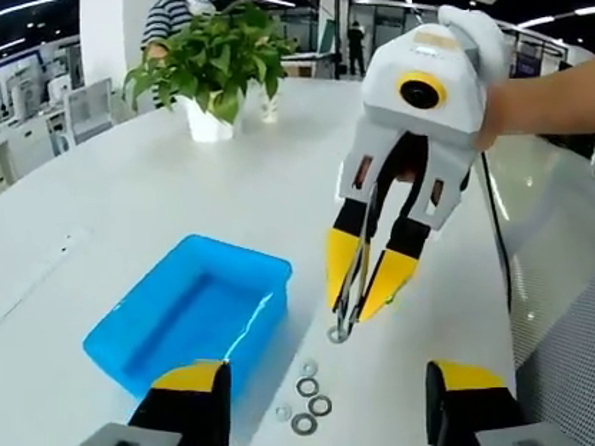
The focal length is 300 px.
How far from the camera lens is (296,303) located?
0.965 feet

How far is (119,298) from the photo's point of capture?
295mm

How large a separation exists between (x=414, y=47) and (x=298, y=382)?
0.25m

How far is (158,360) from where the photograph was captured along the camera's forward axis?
0.758ft

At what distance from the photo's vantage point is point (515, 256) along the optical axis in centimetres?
33.2

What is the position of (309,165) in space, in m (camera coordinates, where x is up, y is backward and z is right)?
(0.112, -0.575, 0.023)

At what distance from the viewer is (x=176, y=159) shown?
0.63 m

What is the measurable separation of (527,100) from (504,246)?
0.778 ft

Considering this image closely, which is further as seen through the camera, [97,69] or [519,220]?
[97,69]

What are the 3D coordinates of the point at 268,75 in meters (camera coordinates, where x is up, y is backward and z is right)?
(0.336, -0.628, -0.072)

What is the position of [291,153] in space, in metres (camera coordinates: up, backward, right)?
(0.147, -0.629, -0.015)

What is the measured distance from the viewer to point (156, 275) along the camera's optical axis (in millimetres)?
261

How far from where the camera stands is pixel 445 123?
0.515 ft

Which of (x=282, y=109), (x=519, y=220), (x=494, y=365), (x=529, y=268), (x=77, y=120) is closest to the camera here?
(x=494, y=365)

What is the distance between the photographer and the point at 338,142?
2.257ft

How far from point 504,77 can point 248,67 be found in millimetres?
588

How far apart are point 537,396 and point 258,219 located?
1.319 ft

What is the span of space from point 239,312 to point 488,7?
6443mm

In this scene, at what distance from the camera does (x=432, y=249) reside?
1.173ft

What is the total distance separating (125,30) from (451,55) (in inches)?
132.59

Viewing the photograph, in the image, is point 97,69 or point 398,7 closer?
point 97,69

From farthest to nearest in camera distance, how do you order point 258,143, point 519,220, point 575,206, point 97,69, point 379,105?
1. point 97,69
2. point 258,143
3. point 519,220
4. point 575,206
5. point 379,105

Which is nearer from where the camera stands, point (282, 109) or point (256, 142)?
point (256, 142)
